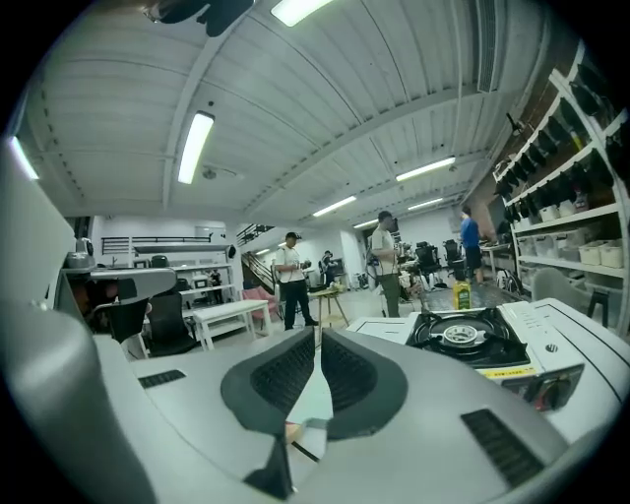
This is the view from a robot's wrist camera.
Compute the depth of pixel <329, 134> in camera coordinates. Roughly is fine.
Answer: 188 cm.
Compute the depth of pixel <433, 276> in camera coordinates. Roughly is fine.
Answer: 316 cm.
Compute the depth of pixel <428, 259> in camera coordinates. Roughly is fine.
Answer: 392 cm.
